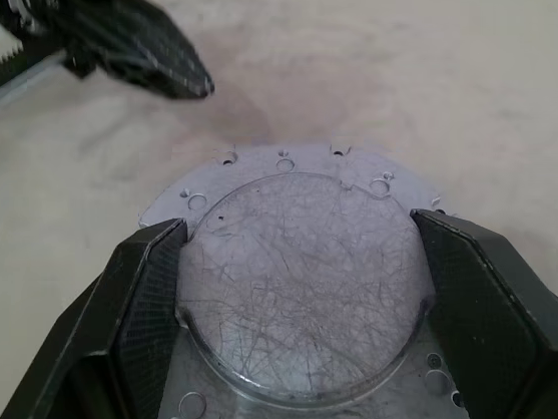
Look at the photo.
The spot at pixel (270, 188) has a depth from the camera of 4 in.
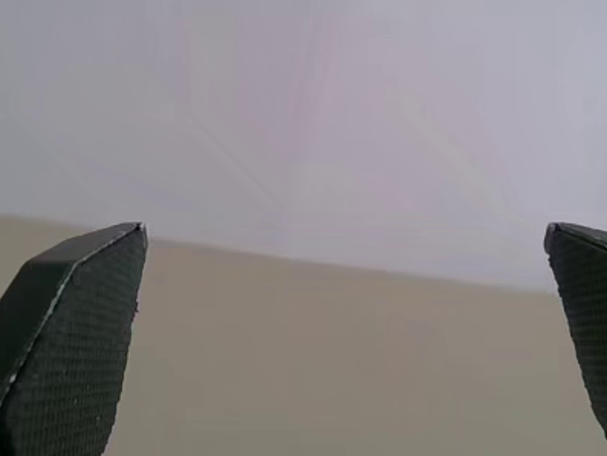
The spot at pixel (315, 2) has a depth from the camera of 21 in.
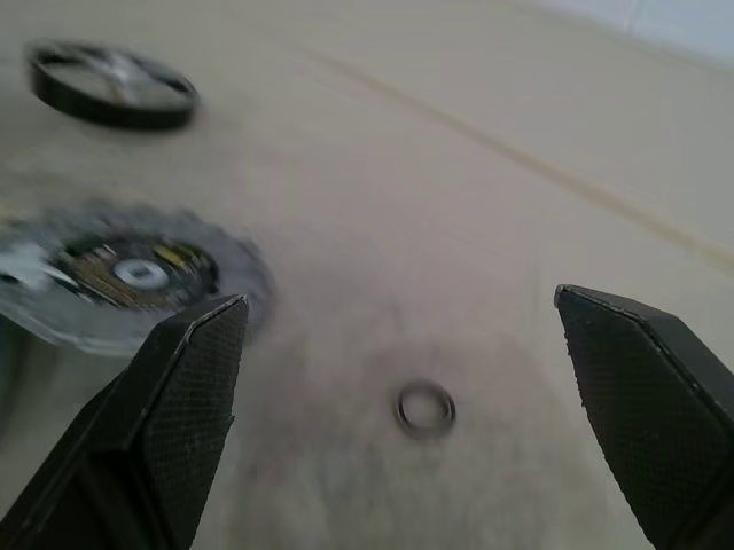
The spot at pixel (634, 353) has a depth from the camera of 3 in.
